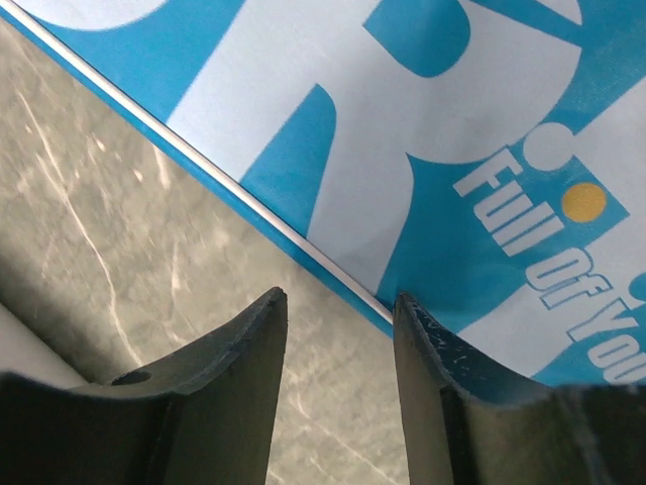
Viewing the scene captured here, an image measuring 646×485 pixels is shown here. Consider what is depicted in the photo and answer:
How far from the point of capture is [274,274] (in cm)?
16.5

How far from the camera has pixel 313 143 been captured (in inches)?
5.24

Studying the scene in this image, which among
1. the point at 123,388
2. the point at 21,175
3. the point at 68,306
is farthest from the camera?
the point at 68,306

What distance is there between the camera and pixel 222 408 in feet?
0.252

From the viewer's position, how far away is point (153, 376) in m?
0.077

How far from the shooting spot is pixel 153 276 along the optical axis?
18.0 cm

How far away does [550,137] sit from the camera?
0.376 feet

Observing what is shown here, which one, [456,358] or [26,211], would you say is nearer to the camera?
[456,358]

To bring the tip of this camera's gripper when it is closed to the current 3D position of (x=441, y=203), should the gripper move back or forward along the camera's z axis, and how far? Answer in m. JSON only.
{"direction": "back", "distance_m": 0.020}

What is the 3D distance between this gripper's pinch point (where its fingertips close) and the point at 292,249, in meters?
0.024

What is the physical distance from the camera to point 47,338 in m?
0.212

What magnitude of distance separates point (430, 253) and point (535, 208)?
3.4cm

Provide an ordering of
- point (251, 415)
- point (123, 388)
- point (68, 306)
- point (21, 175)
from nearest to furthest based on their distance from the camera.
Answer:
point (123, 388)
point (251, 415)
point (21, 175)
point (68, 306)

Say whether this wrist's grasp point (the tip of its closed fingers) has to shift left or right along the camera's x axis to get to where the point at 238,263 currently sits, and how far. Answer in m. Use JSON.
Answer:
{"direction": "left", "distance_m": 0.038}

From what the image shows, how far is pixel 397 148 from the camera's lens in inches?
4.95

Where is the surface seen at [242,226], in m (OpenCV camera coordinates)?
(-0.028, -0.006, 0.160)

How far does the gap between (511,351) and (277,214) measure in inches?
3.61

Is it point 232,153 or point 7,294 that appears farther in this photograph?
point 7,294

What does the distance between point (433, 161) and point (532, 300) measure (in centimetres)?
5.5

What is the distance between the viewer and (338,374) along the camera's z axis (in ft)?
0.592

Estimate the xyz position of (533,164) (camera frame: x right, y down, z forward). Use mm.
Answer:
(59, -22, 118)

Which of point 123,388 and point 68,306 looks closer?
point 123,388

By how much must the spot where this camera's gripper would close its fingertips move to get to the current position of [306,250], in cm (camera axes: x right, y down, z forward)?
(-1.2, -1.6, 0.5)

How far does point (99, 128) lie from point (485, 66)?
0.127m

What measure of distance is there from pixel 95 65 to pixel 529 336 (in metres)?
0.165

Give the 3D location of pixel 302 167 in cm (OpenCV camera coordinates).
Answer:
(-0.6, -2.4, 13.8)

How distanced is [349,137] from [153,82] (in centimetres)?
6.4
